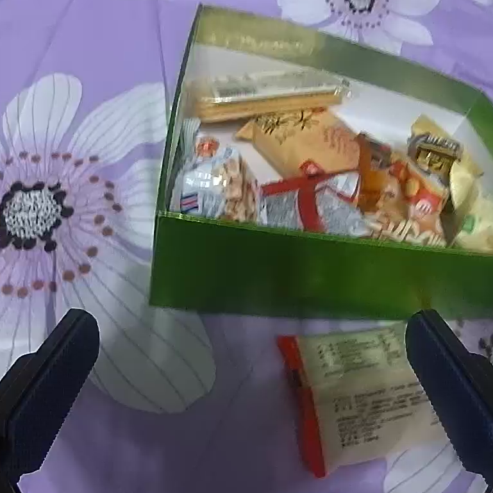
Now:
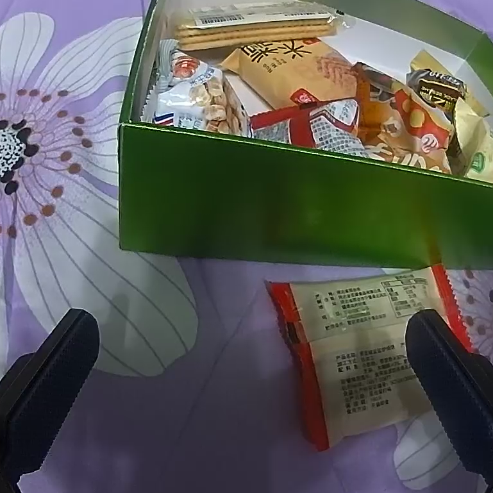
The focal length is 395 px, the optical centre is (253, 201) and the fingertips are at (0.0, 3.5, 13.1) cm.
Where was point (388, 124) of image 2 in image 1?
[386, 191]
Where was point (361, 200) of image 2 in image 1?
[357, 272]
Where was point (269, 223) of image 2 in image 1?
[279, 289]
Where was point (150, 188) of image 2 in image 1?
[180, 263]
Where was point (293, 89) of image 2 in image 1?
[302, 159]
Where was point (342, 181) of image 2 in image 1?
[340, 260]
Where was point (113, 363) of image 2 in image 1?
[142, 400]
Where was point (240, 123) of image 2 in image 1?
[254, 197]
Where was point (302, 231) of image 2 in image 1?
[307, 293]
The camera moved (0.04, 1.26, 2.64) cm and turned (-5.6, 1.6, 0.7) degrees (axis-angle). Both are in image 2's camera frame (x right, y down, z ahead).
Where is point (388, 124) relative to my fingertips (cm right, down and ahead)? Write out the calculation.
Match in image 1: (386, 191)
Lens distortion: too large to triangulate
Depth by eye ≈ 20.2 cm
Right of the camera ≈ 7.3 cm
Down from the camera ≈ -4.1 cm
Offset = (right, down, depth) - fingertips = (7.3, -4.1, 20.2) - (0.0, 3.5, 13.1) = (7.3, -7.6, 7.1) cm
If I closed now, would that point be between the fingertips? no
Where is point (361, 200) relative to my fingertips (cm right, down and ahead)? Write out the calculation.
Match in image 1: (357, 272)
Lens distortion: too large to triangulate
Depth by eye ≈ 13.5 cm
Right of the camera = (x - centre x) * depth / focal length = (361 - 253) * 13.5 / 395 = 3.7 cm
Down from the camera = (y - centre y) * depth / focal length = (200 - 201) * 13.5 / 395 = 0.0 cm
Offset = (right, down, depth) - fingertips = (3.7, 0.0, 13.5) - (0.0, 3.5, 13.1) = (3.7, -3.5, 0.4) cm
If I closed now, would that point be between the fingertips? no
